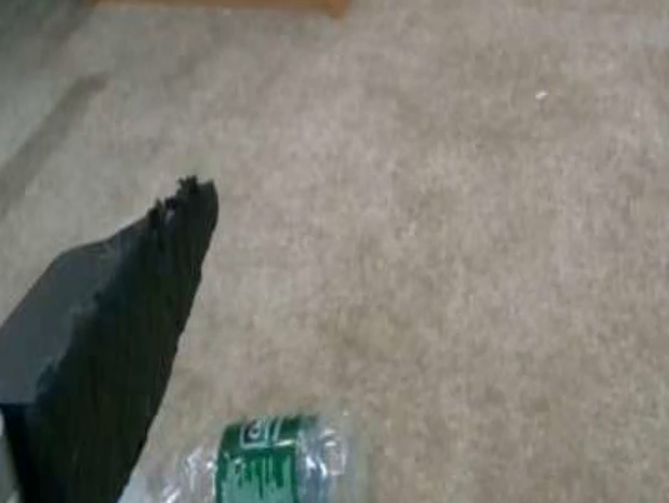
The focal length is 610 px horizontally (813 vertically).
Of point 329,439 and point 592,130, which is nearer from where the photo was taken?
point 329,439

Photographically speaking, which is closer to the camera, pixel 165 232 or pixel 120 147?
pixel 165 232

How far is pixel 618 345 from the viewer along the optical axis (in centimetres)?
43.2

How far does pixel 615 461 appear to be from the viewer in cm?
38.9

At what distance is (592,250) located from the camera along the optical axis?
1.584ft

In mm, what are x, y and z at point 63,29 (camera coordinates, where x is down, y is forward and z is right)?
(-228, 867, -363)

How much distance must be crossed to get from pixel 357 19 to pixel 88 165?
1.078 feet

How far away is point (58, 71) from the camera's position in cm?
80.5

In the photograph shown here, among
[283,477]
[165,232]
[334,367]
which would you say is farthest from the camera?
[334,367]

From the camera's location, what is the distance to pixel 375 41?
71.2 centimetres

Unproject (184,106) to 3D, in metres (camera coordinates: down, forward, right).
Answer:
(-0.124, 0.712, -0.166)

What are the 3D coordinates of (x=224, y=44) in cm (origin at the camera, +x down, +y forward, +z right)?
(-19.4, 77.1, -13.3)

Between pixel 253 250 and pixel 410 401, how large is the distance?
7.57 inches

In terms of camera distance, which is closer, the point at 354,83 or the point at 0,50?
the point at 354,83

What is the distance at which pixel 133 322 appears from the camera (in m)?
0.096

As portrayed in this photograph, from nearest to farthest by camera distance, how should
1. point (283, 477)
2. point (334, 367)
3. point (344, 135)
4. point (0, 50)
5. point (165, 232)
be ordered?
point (165, 232)
point (283, 477)
point (334, 367)
point (344, 135)
point (0, 50)

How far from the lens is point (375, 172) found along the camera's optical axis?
590 millimetres

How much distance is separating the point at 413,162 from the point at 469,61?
137 mm

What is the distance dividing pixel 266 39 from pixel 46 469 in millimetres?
715

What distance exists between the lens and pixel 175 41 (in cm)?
79.6

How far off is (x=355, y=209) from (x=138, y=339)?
1.561 ft

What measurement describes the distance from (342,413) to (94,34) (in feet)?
1.926

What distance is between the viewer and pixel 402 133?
0.612m
